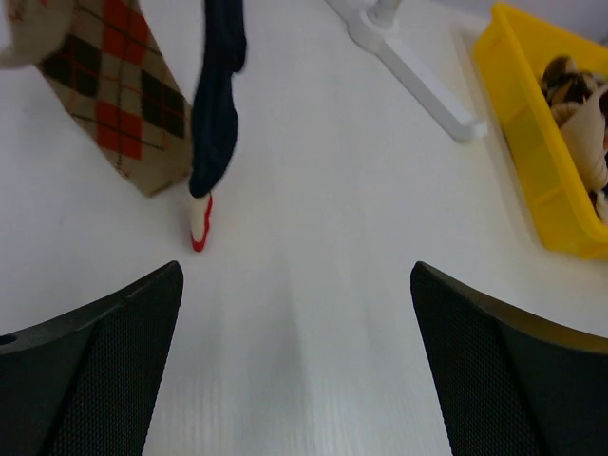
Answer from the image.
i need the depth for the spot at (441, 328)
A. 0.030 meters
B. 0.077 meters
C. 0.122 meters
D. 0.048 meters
C.

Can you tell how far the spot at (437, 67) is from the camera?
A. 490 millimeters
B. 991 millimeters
A.

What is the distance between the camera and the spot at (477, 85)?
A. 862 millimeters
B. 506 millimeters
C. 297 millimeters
B.

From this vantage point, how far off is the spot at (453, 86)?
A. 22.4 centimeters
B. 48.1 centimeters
B.

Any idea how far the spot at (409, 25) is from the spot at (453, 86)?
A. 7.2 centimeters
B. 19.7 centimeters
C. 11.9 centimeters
C.

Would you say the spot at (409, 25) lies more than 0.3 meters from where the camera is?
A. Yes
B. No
A.

